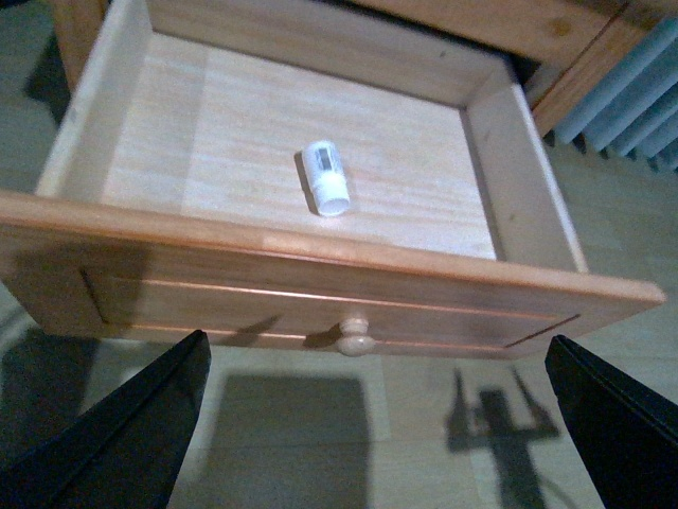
The offset in depth of the point at (x=511, y=222) relative to the point at (x=226, y=276) is 17.8 centimeters.
The direct distance between the point at (x=565, y=323) and the point at (x=95, y=147) works out to 32.9 centimeters.
The camera is separated from the point at (x=230, y=419) by 51.5 centimeters.
Straight-line distance, the point at (x=226, y=276) to the point at (x=511, y=222): 27.7 centimeters.
Between the point at (x=428, y=52) and the point at (x=95, y=147), the more distant from the lens is the point at (x=428, y=52).
The distance from the camera to the point at (x=102, y=326) is 25.6 centimeters.
